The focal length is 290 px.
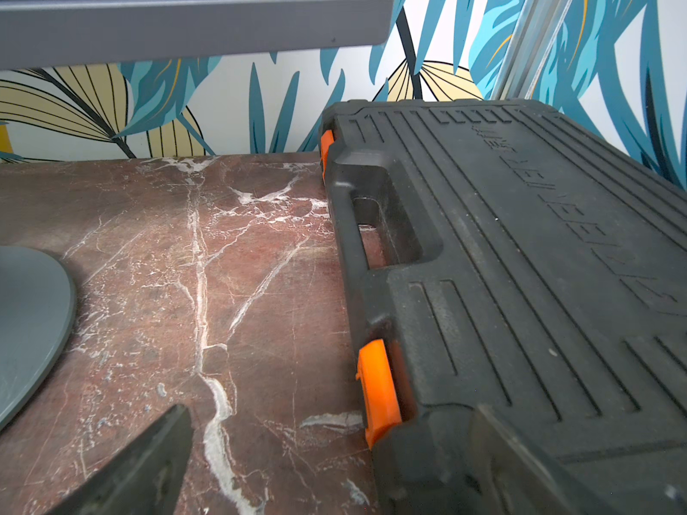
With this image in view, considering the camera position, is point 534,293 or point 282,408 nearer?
point 534,293

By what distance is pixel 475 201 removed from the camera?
212 mm

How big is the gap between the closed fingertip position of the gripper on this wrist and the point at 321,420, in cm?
9.8

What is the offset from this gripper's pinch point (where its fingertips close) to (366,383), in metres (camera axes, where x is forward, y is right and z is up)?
(0.043, 0.015, -0.007)

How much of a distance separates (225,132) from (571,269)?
411mm

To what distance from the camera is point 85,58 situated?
91 millimetres

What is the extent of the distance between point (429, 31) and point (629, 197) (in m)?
0.28

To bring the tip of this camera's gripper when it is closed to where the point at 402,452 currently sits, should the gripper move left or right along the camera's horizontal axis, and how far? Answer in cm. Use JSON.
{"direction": "right", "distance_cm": 2.6}

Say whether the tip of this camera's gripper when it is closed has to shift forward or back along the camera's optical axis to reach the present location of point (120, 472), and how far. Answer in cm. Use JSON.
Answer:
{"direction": "back", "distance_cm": 3.1}

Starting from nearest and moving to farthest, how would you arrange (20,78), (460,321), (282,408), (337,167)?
(460,321), (282,408), (337,167), (20,78)

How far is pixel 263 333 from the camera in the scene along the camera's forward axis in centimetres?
21.7

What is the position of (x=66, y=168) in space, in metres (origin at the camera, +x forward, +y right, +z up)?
(0.343, -0.348, 0.104)

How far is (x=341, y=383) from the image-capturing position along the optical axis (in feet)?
0.65

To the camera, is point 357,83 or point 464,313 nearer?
point 464,313

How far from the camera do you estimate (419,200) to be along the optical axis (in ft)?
0.68

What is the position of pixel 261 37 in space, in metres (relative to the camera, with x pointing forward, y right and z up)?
(0.107, -0.031, 0.078)

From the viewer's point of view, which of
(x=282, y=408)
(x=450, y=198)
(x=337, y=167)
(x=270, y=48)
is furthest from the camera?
(x=337, y=167)

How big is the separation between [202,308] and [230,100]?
276 mm

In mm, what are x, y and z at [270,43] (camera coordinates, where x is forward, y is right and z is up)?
(110, -29, 78)

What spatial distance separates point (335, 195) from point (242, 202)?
0.13 metres

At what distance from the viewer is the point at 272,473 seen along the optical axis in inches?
6.39

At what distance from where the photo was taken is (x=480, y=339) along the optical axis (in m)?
0.14

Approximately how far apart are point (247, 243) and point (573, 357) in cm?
24.8

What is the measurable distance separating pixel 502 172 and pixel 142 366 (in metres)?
0.30

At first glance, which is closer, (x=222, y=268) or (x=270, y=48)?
(x=270, y=48)

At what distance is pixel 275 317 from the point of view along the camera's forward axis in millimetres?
226

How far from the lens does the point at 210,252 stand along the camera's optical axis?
267 mm
